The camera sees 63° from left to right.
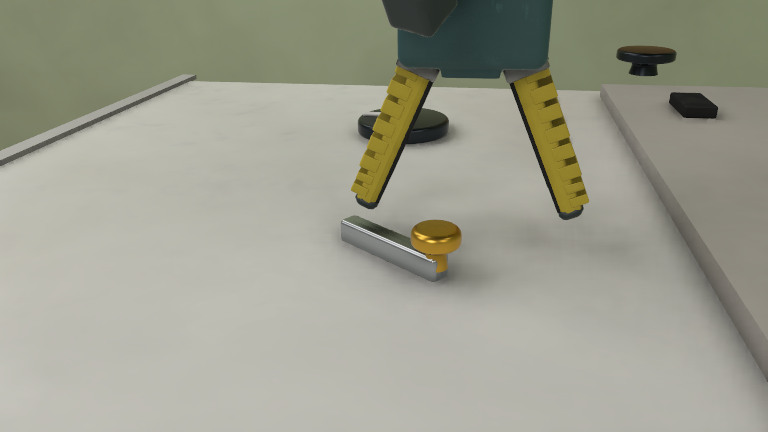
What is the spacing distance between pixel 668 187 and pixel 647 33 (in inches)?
47.77

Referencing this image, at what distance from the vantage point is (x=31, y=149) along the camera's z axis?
57.4cm

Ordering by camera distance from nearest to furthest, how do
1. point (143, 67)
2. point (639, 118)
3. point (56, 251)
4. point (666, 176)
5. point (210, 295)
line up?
1. point (210, 295)
2. point (56, 251)
3. point (666, 176)
4. point (639, 118)
5. point (143, 67)

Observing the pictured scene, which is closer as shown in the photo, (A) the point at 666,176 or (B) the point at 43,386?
(B) the point at 43,386

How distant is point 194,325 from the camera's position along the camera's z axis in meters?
0.31

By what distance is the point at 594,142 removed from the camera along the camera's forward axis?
57.7 cm

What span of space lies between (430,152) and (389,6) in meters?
0.29

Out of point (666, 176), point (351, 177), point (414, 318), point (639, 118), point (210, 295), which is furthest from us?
point (639, 118)

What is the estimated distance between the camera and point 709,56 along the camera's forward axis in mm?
1482

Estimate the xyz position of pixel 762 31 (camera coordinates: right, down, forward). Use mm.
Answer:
(876, -427, 1441)

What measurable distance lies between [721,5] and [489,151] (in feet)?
3.91

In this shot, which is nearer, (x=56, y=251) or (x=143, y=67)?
(x=56, y=251)

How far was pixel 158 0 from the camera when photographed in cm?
166.6

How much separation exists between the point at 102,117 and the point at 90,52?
125.9 cm

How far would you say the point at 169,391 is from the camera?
264mm

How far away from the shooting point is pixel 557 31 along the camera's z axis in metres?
1.52

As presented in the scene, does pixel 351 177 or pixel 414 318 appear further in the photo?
pixel 351 177

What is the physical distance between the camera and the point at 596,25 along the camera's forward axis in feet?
4.92

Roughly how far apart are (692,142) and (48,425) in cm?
50.1

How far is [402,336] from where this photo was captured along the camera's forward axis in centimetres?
29.9

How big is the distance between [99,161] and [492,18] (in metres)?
0.39

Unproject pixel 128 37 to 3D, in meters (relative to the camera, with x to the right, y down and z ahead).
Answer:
(-0.707, -0.494, 1.724)

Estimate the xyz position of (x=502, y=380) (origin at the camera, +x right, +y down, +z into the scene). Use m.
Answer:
(0.051, 0.071, 0.268)
